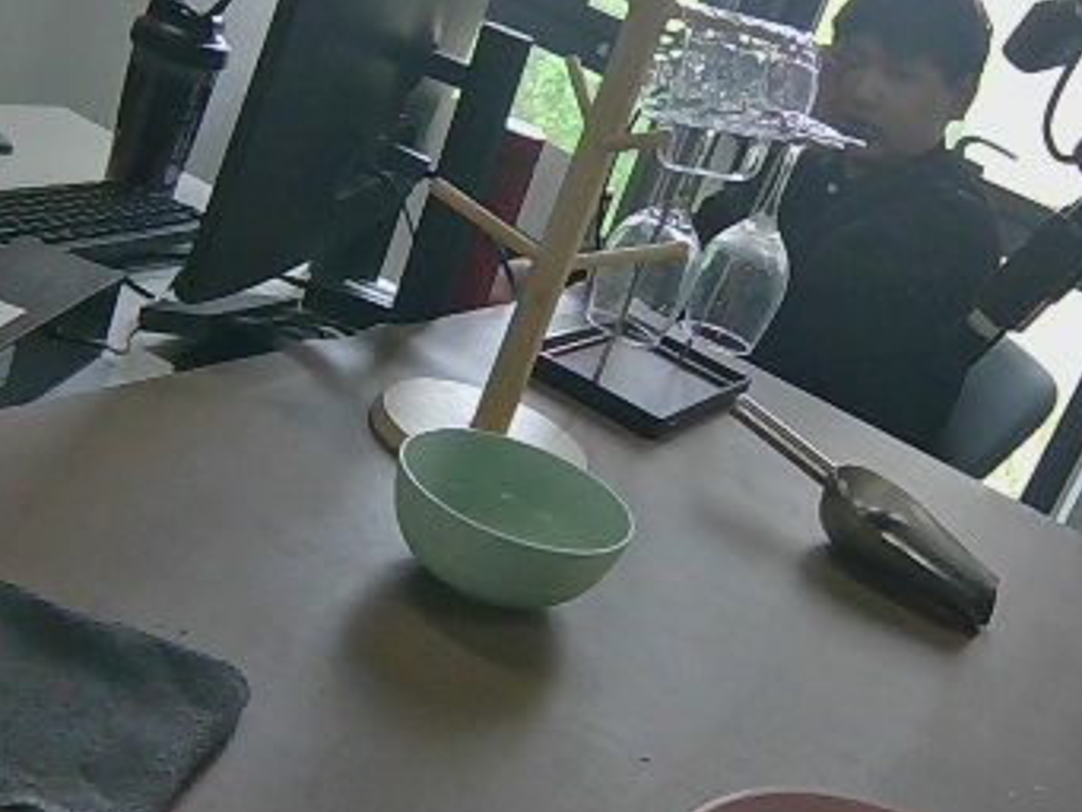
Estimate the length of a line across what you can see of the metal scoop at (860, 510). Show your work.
Physical size ≈ 23.4 cm
Edges: (734, 409), (989, 613)
Apparent size = √((989 − 734)² + (613 − 409)²) = 327 px
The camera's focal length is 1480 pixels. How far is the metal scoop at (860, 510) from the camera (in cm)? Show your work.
Depth = focal length × physical size ÷ apparent size = 1480 × 23.4 ÷ 327 = 105.9 cm
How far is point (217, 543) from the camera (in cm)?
73.6
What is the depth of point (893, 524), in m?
1.032
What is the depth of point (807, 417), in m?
1.324
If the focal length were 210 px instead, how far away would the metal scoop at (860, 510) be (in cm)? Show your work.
Depth = focal length × physical size ÷ apparent size = 210 × 23.4 ÷ 327 = 15.0 cm
